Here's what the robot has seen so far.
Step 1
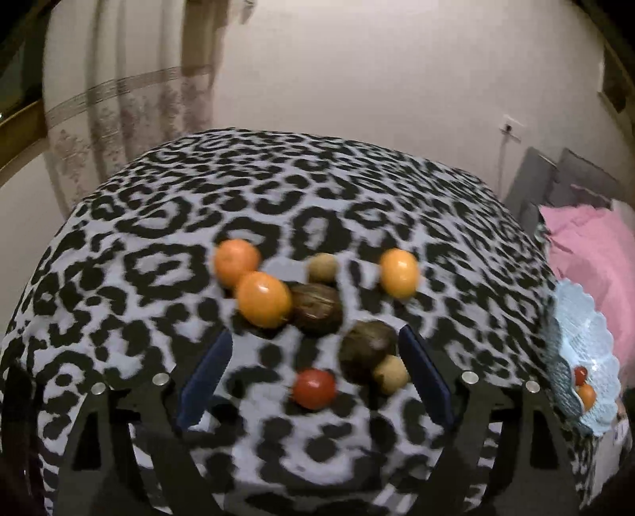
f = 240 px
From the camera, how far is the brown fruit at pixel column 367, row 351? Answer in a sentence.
In this image, the depth of the brown fruit at pixel column 367, row 351 is roughly 14.6 cm.

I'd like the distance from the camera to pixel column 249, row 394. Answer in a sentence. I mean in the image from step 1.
Along the camera's viewing axis, pixel column 249, row 394 is 14.1 cm out.

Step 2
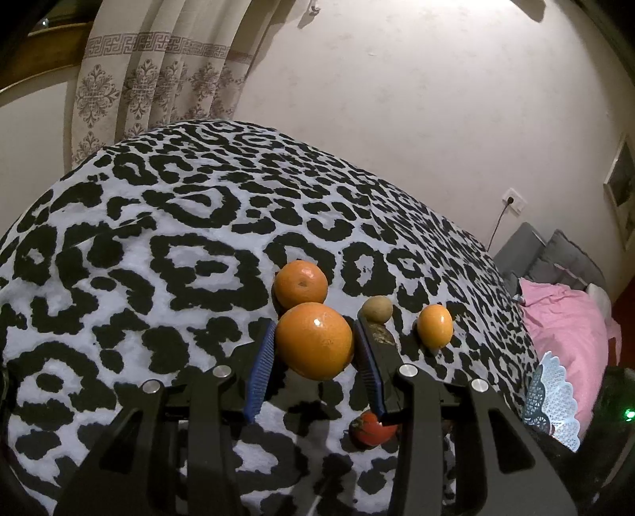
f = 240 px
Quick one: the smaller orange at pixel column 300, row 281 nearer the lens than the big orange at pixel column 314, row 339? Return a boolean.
False

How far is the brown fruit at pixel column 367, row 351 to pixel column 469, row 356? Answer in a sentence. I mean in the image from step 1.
A straight line from the brown fruit at pixel column 367, row 351 to pixel column 469, row 356 would be 11.3 cm long.

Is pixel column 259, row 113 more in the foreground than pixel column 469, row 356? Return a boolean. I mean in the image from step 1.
False

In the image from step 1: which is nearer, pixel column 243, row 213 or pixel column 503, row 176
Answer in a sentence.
Comparing pixel column 243, row 213 and pixel column 503, row 176, the smaller distance from the camera belongs to pixel column 243, row 213.

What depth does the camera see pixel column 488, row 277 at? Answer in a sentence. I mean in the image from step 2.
Pixel column 488, row 277 appears at a camera distance of 40.7 cm.

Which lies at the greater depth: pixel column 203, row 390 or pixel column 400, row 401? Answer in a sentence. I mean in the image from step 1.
Depth comparison of pixel column 203, row 390 and pixel column 400, row 401: the farther is pixel column 400, row 401.

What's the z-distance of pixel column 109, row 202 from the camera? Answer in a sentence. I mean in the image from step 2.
The distance between the lens and pixel column 109, row 202 is 15.5 cm.

